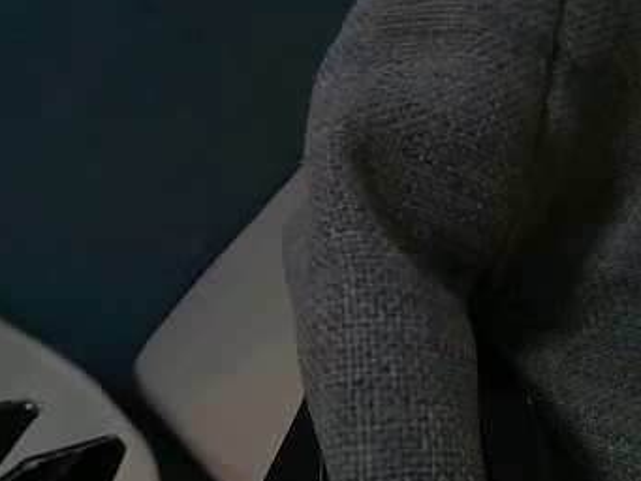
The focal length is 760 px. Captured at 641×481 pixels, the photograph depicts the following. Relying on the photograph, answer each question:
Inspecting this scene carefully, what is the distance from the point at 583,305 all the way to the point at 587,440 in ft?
0.056

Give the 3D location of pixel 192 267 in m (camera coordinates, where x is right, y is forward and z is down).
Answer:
(-0.176, 1.053, 0.036)

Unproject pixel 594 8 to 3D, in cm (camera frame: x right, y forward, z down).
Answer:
(3.3, 9.1, -2.8)

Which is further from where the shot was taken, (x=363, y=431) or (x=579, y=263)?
(x=579, y=263)

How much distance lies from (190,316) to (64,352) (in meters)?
0.170

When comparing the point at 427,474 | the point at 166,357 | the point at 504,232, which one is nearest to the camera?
the point at 427,474

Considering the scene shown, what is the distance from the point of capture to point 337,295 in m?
0.076

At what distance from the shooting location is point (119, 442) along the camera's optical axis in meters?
0.216

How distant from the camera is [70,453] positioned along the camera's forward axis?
20.5 cm

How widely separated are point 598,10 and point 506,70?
0.015 meters

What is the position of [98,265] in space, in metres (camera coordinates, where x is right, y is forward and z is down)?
(-0.288, 0.996, 0.031)

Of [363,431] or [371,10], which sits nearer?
[363,431]

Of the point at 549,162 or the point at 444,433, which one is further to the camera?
the point at 549,162

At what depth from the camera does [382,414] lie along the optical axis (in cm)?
6.8

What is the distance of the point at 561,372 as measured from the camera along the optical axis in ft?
0.314

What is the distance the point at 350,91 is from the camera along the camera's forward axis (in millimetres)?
91

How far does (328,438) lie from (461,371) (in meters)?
0.015

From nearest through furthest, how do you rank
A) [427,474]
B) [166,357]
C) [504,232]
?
[427,474] → [504,232] → [166,357]

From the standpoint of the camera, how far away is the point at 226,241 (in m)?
1.073

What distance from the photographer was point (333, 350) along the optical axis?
73 millimetres

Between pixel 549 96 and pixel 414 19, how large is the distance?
19 millimetres

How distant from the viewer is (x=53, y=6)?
94.7 cm
